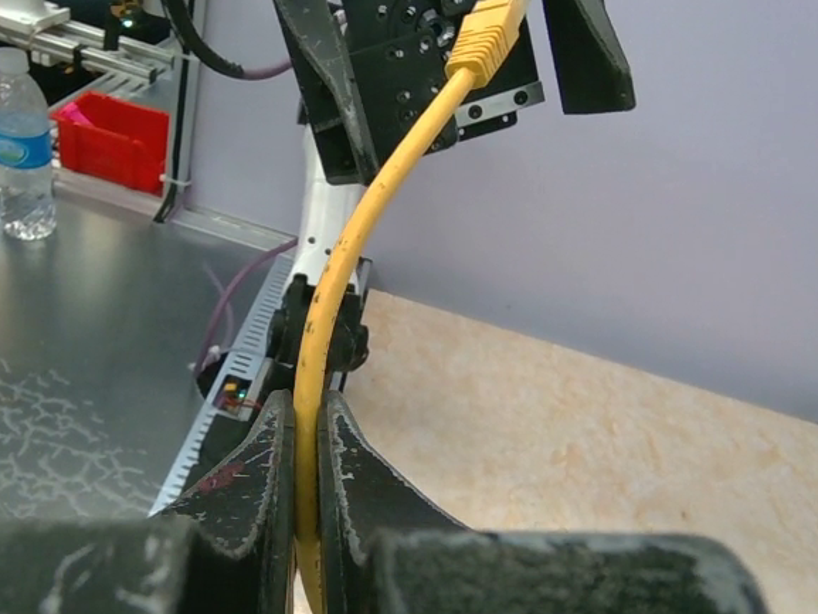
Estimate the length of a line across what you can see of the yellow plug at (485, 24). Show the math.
True span ≈ 1.5 cm
Edges: (465, 17), (516, 37)
Span in pixels = √((516 − 465)² + (37 − 17)²) = 55 px
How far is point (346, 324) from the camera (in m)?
0.55
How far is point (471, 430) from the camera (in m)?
0.69
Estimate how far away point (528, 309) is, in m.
0.89
